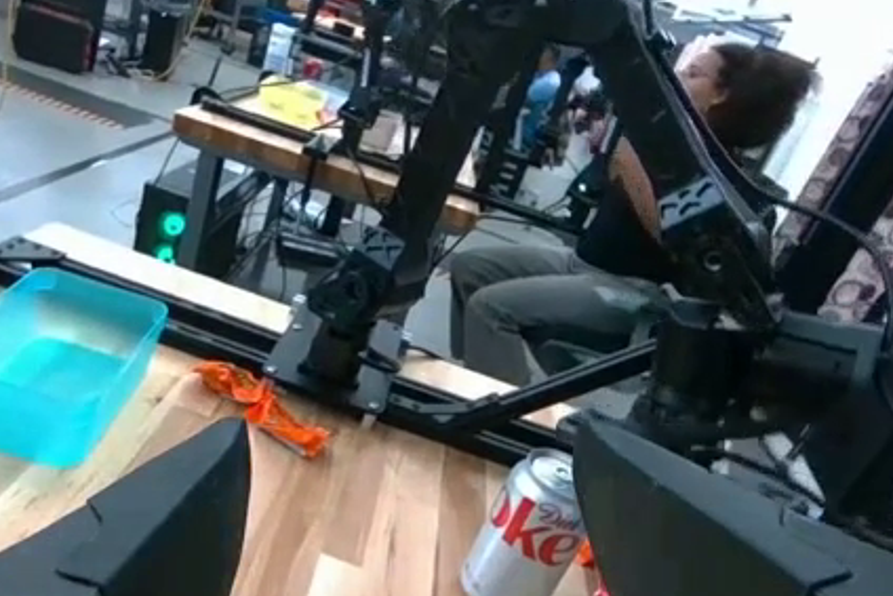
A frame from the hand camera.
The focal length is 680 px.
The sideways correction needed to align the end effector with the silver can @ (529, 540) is 106 mm right.
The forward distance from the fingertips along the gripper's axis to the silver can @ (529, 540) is 295 mm.
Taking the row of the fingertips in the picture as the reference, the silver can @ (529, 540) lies below it.
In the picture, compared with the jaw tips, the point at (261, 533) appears lower.
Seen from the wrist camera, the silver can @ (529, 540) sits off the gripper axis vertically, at 235 mm down.
